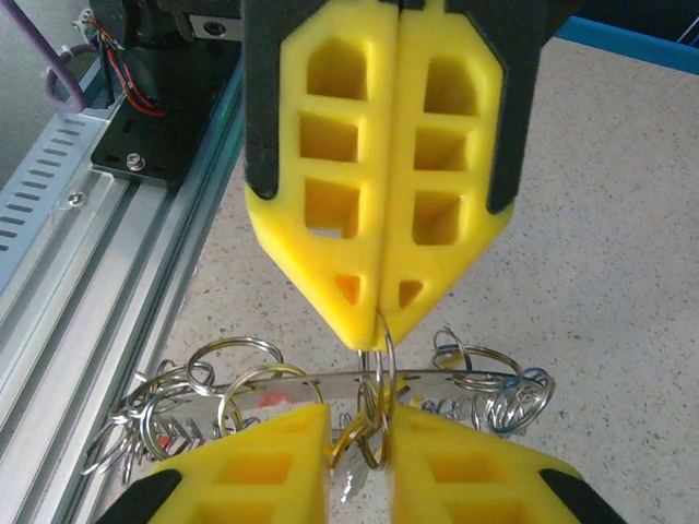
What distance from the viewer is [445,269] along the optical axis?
82mm

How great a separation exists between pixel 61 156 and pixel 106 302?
0.136 m

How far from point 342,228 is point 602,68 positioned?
1.858ft

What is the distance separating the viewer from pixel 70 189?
0.322 metres

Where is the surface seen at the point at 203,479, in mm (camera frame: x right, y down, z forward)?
(-21, 31, 61)

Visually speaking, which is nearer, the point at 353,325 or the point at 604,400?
the point at 353,325

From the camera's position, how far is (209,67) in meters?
0.347

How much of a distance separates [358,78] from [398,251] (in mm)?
32

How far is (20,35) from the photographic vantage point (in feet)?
1.264

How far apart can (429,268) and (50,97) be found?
395mm

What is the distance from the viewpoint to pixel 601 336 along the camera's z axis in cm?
33.8

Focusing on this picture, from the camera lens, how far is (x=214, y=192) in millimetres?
344

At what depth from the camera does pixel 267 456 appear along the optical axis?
71mm

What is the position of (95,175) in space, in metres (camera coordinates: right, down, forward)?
(-0.199, -0.071, 0.331)

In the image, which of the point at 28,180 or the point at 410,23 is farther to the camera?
the point at 28,180

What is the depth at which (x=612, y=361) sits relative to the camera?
32.9 centimetres

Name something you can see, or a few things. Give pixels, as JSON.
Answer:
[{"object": "keyring", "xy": [268, 372]}, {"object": "small split ring", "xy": [392, 366]}]

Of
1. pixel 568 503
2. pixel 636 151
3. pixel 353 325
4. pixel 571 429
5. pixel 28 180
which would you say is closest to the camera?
pixel 568 503
